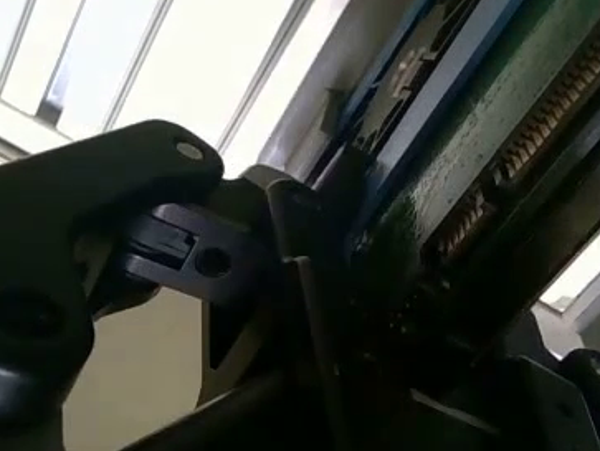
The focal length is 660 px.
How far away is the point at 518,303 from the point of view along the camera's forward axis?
0.10 m

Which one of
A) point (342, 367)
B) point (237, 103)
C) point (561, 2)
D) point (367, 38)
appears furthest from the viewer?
point (237, 103)

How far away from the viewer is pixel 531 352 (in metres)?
0.11

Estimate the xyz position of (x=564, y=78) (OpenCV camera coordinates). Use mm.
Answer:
(40, -22, 95)

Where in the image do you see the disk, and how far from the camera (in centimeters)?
(529, 114), 9.8 centimeters

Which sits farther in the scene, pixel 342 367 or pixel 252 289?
pixel 252 289

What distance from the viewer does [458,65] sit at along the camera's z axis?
0.13 m

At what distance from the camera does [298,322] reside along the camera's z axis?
0.301 ft

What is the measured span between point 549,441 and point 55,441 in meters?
0.06

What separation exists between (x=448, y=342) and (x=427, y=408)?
0.02 m

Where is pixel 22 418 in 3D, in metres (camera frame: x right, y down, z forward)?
(-0.028, 0.019, 0.068)

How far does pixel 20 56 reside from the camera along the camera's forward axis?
249 millimetres

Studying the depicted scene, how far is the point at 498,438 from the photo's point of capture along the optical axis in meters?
0.09

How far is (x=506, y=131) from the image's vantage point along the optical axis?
0.10 metres

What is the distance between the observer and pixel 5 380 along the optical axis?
0.217 feet

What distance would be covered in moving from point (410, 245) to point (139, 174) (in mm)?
46

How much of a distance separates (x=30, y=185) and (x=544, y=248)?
0.243ft

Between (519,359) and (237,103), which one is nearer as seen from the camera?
(519,359)
